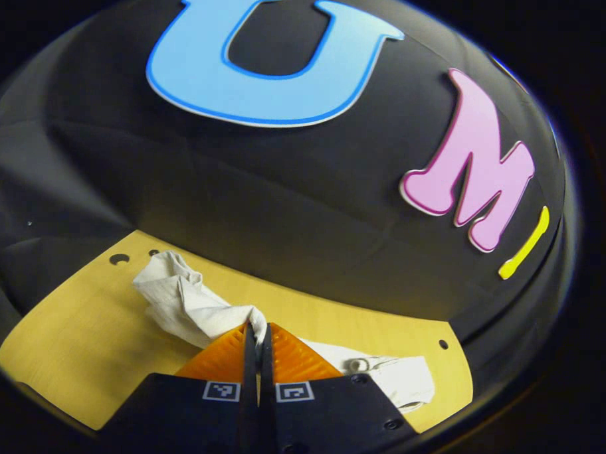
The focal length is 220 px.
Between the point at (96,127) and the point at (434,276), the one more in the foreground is the point at (96,127).
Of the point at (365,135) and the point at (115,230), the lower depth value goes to the point at (365,135).
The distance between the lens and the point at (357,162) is 269 millimeters.
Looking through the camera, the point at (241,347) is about 93 millimeters away.
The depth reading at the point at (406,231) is 338 millimeters.
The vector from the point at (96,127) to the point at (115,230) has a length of 291 millimeters.
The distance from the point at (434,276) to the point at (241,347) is 471 millimeters.
